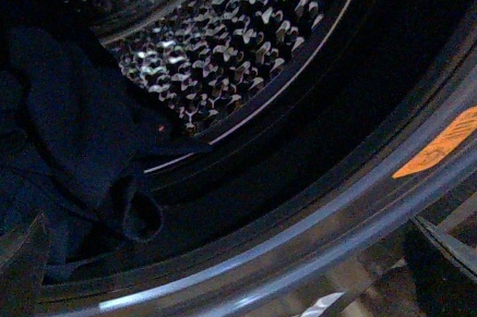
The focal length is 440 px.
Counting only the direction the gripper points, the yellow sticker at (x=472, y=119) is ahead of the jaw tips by 14.4 cm.
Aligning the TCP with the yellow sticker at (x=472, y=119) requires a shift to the right.
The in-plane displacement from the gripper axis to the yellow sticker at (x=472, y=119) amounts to 15.7 cm right and 4.3 cm down.
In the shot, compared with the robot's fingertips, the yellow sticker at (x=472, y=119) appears higher.
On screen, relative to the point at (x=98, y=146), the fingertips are lower.
